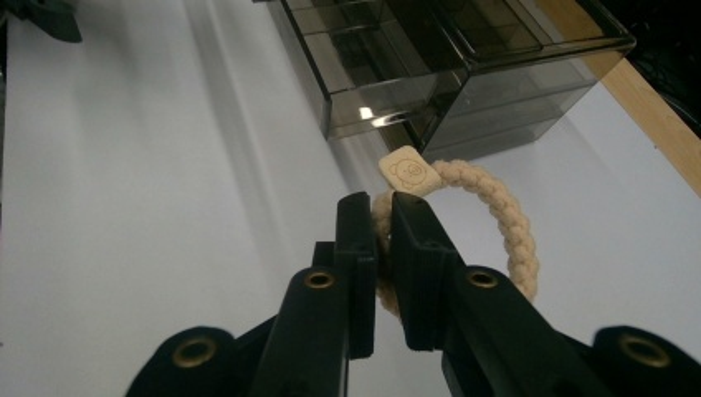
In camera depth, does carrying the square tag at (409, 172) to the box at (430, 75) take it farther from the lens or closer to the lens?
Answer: Farther.
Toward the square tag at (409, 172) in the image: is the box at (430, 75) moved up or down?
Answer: Down.
